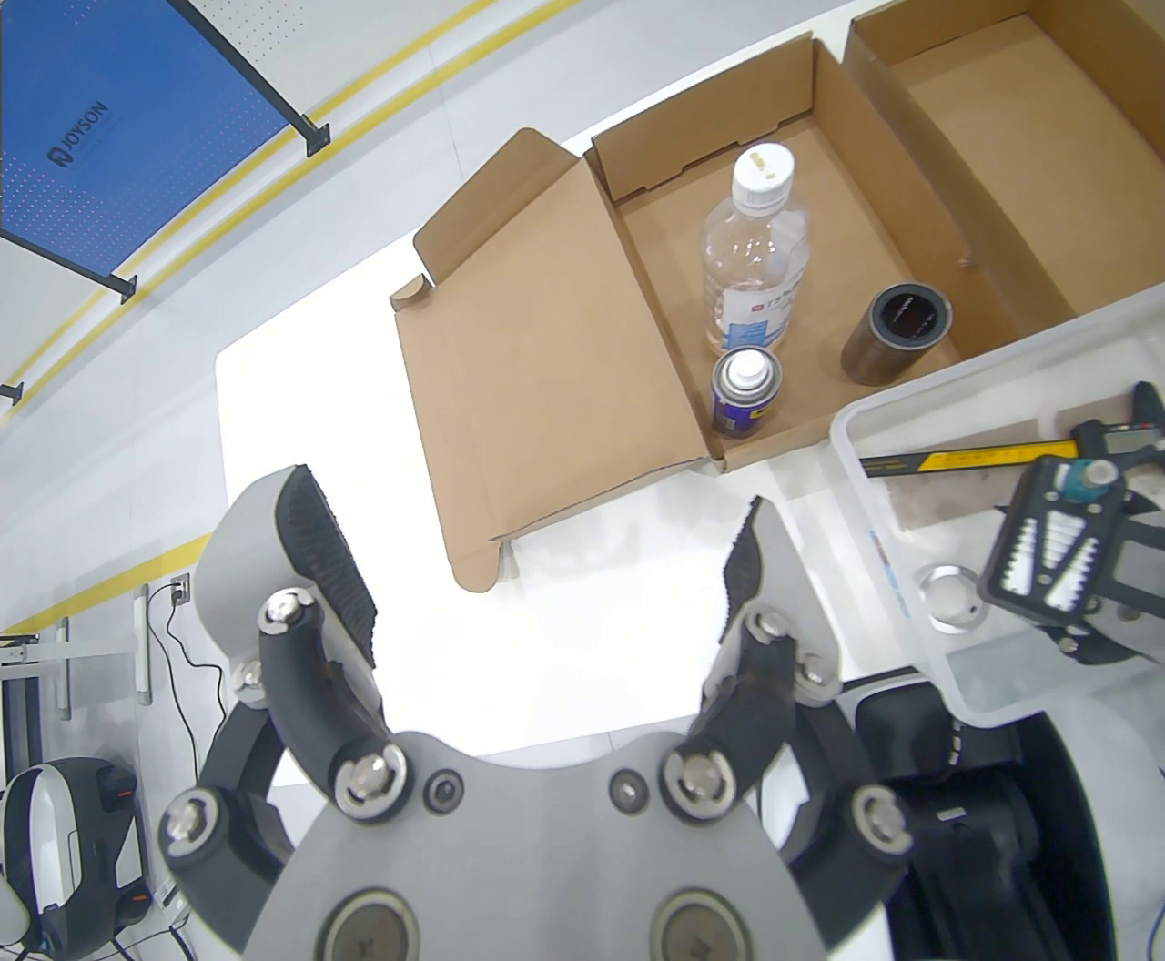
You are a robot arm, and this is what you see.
Input: Am I right that the dark cylinder is wider than 3.7 centimetres?
Output: Yes.
Input: How far into the scene is the spray can, counting from the camera?
Output: Estimated at 28.3 centimetres.
